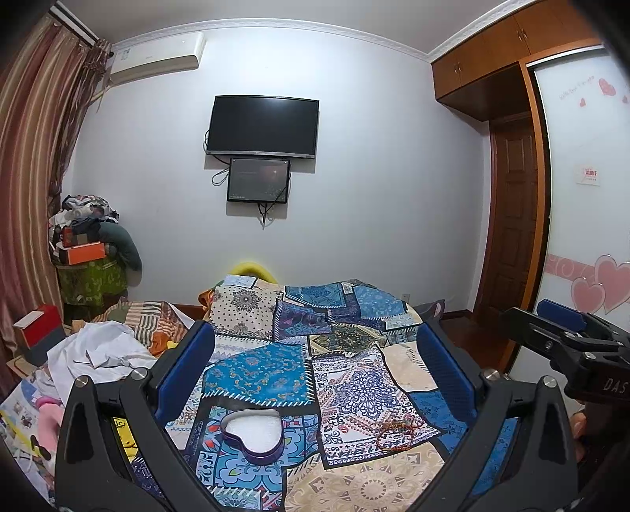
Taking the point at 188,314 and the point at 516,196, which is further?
the point at 516,196

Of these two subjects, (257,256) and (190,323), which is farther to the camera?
(257,256)

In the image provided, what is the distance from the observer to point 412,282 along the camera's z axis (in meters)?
1.943

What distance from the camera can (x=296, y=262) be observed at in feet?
5.643

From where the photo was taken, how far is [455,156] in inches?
71.37

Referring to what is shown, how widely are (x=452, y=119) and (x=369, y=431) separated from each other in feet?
7.982

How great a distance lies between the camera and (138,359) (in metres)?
0.595

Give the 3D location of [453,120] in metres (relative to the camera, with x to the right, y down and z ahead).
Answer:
(1.294, -1.257, 1.753)

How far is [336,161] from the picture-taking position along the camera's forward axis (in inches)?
64.44

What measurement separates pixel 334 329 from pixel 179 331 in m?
0.735

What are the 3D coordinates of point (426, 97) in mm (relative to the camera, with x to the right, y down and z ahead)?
(989, -1394, 1666)

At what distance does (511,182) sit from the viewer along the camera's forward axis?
61.87 inches

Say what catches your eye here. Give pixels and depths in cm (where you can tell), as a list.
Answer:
- TV (262, 126): 143.2 cm
- orange box (85, 252)
- purple heart-shaped tin (252, 435): 28.0 cm
- patchwork bedspread (346, 378): 44.0 cm

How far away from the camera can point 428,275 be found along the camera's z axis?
196.4 centimetres

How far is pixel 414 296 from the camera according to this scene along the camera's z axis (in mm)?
1978

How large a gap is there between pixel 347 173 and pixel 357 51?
1150 mm

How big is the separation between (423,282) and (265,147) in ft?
5.467
